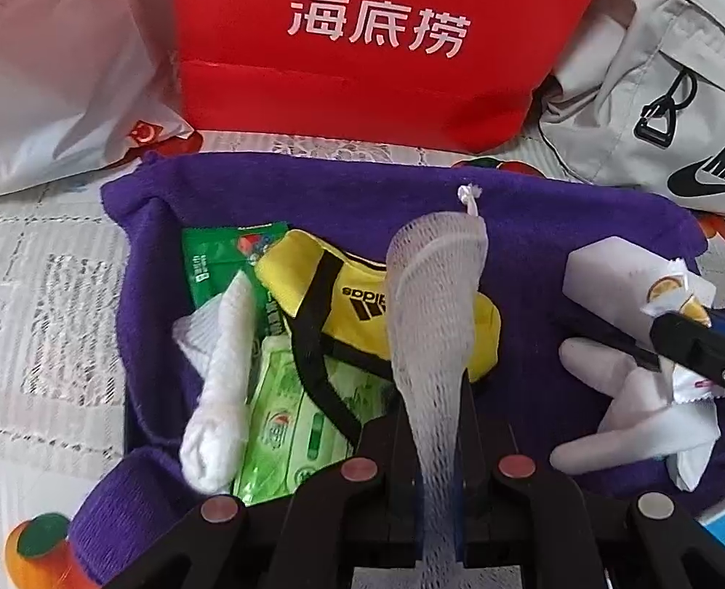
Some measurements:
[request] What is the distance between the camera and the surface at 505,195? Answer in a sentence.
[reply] The surface at 505,195 sits 242 mm from the camera.
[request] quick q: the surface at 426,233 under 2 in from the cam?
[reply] no
